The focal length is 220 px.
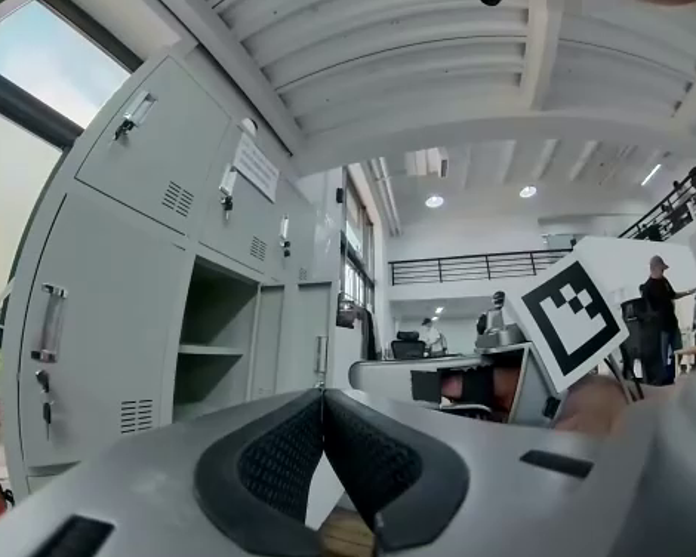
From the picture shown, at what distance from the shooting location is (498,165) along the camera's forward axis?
14.833 ft

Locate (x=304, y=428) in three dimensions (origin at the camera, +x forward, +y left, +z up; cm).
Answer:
(8.4, 1.7, -6.5)

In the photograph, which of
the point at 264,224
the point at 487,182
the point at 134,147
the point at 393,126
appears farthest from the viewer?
the point at 487,182

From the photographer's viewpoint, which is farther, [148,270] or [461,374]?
[148,270]

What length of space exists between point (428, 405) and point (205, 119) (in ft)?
2.385

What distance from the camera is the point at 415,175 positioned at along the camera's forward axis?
5220mm

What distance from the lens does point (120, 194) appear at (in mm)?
265

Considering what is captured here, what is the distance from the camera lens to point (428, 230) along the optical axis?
6.503 meters

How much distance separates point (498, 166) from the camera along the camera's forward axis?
455.7 cm

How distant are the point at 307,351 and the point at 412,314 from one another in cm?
614.7

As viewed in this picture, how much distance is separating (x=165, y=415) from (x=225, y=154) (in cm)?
66.3

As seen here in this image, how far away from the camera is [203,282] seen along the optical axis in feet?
2.527

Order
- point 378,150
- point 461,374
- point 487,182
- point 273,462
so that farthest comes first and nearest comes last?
point 487,182
point 378,150
point 461,374
point 273,462

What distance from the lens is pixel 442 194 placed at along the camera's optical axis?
230.83 inches

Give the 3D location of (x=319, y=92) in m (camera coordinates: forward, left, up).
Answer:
(1.378, 0.174, 1.388)

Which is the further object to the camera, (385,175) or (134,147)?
(385,175)

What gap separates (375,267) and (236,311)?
559.9 cm

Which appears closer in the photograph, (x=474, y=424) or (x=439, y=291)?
(x=474, y=424)

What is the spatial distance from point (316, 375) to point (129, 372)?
40.9 centimetres

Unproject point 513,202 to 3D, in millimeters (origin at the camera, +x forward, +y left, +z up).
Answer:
(5467, -4628, 2087)

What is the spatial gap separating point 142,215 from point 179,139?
0.707 feet

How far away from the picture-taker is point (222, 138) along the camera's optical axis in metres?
0.510

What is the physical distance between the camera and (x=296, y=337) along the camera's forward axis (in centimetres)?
57.9
